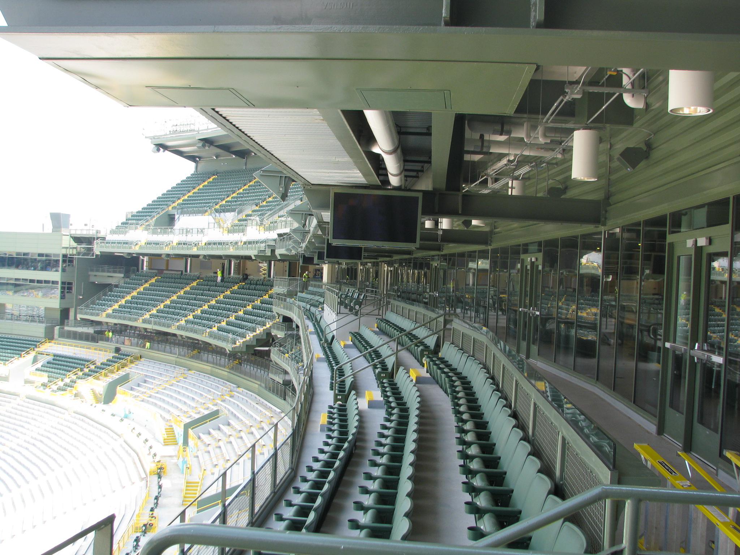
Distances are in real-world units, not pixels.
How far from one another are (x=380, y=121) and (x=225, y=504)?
10.9 ft

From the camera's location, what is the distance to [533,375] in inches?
183

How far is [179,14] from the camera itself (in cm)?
197

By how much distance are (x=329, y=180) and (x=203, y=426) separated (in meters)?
14.0

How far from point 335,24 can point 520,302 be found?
1000 cm

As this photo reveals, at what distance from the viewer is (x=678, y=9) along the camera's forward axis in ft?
5.79

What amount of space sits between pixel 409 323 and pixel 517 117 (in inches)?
316

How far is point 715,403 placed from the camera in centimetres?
471

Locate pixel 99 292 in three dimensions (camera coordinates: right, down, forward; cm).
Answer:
(-2188, 118, 4012)

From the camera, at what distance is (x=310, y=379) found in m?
9.27

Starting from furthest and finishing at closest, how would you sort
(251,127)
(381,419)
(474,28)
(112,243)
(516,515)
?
(112,243)
(381,419)
(251,127)
(516,515)
(474,28)

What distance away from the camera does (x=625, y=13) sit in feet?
5.83

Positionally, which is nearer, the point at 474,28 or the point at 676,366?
the point at 474,28

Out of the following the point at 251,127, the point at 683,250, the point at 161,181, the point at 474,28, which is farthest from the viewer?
the point at 161,181

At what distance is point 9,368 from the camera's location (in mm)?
29703

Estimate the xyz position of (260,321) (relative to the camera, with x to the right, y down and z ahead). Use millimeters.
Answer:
(-5749, 2309, 26125)

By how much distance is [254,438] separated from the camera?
600 inches

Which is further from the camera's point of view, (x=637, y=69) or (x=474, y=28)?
(x=637, y=69)

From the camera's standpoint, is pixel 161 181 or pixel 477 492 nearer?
pixel 477 492

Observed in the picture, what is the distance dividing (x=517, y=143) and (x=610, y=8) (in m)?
5.44

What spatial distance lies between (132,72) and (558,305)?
824 cm

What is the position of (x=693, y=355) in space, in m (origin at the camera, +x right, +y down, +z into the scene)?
(3.27, 0.79, 5.02)

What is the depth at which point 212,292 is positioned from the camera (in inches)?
1339
